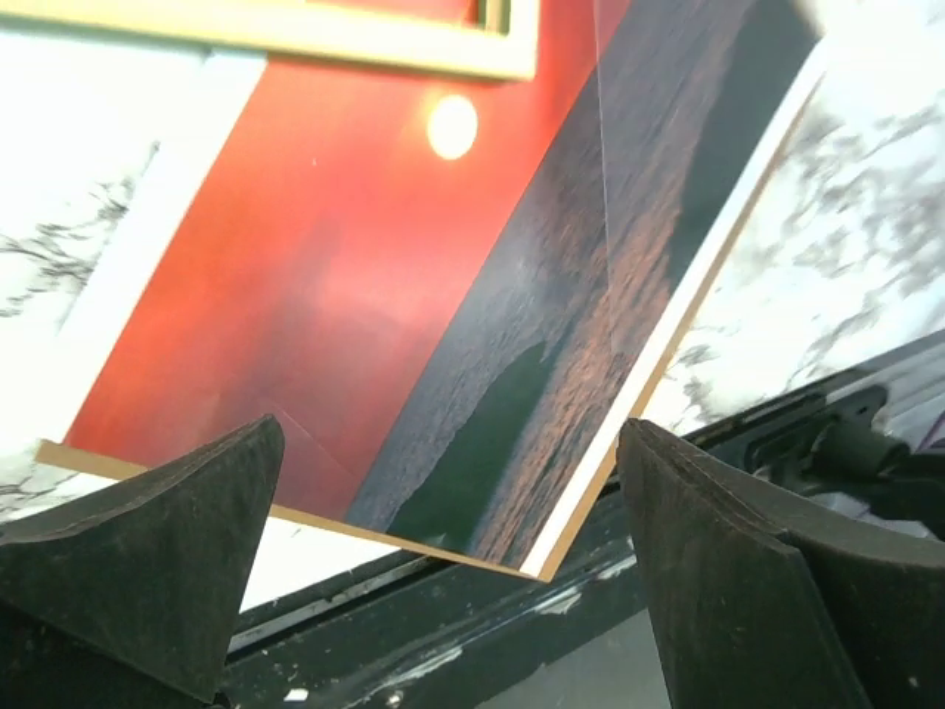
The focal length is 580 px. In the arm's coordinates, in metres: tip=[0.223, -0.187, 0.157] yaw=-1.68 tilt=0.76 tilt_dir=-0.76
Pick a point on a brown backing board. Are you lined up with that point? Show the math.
Brown backing board: at (369, 529)
Where the gripper would land if lowered vertically: (310, 327)
Offset right in the picture ≈ 0.023 m
Offset up in the picture ≈ -0.116 m
Picture right, in the arm's axes = (cos(yaw), sin(yaw)) = (cos(-1.68), sin(-1.68)) = (-0.109, -0.994)
Picture up, in the arm's axes = (-sin(yaw), cos(yaw)) = (0.994, -0.109)
Move = offset right * picture right + offset up * picture up = 0.023 * (-0.109, -0.994) + (-0.116) * (0.994, -0.109) = (-0.118, -0.010) m
Goal = tip + move = (0.223, -0.187) + (-0.118, -0.010) = (0.105, -0.197) m
Distance to move = sqrt((-0.118)^2 + (-0.010)^2) = 0.118 m
Lined up (within 0.02 m)? 0.118 >= 0.02, so no
